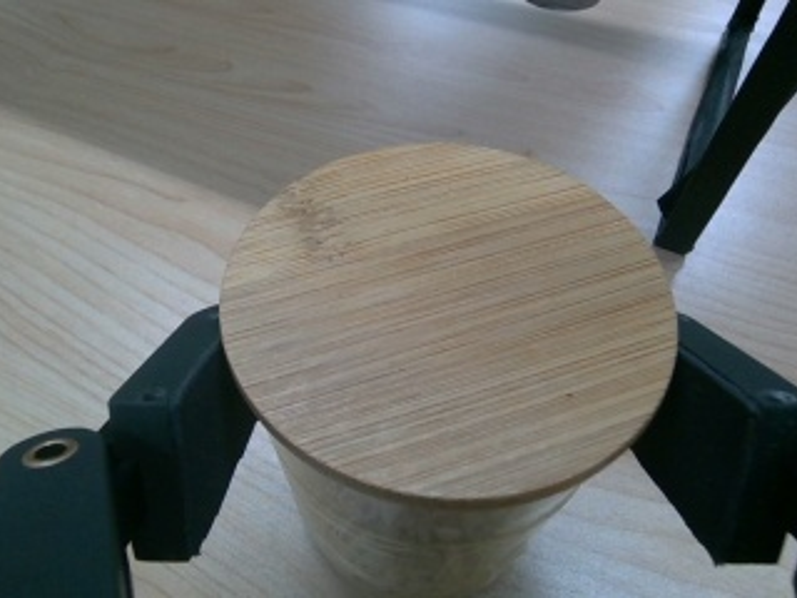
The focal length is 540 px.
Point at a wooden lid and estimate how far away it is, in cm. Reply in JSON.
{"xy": [449, 310], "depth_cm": 7.5}
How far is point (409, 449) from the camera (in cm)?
6.3
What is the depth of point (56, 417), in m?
0.184
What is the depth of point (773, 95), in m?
0.157
